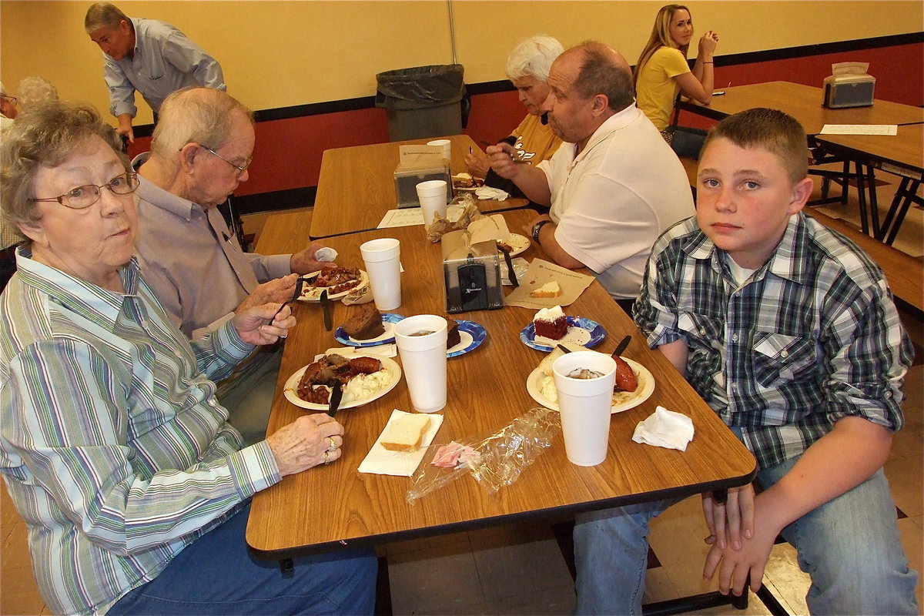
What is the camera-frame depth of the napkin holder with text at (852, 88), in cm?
418.0
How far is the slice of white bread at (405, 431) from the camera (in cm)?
132.1
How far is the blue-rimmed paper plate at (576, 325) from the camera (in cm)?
167.4
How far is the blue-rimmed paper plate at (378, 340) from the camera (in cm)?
179.1
